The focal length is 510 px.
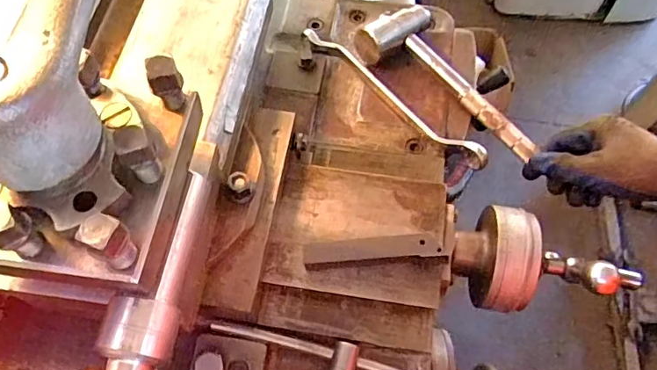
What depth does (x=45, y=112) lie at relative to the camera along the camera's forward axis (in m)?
0.24

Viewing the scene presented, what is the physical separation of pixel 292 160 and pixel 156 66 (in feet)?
0.69

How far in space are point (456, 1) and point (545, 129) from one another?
381mm

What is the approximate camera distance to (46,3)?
0.25 meters

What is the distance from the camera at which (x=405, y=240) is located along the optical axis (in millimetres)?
424

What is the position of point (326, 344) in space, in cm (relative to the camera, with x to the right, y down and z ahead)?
(-0.2, 13.5, 42.6)

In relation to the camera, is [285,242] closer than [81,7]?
No

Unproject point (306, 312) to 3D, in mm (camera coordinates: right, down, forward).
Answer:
(-19, 112, 443)

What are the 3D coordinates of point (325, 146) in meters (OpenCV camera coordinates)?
(-0.003, -0.038, 0.516)

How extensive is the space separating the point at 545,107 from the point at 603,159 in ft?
2.87

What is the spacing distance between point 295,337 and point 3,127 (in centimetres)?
28.1

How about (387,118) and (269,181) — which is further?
(387,118)

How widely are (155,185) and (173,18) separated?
22.4 centimetres

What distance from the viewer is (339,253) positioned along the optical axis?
0.42 m

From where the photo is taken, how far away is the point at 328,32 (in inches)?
22.51

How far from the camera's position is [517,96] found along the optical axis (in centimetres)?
123.5

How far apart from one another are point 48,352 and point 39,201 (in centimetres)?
35.1

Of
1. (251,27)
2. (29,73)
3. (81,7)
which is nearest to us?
(29,73)

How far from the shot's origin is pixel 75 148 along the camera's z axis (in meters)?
0.26

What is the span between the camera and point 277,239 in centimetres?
45.4

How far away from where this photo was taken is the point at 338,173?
48.5cm

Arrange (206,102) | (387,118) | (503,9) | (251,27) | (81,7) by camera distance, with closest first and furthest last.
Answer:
(81,7) < (206,102) < (251,27) < (387,118) < (503,9)

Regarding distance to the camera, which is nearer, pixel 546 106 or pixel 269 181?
pixel 269 181
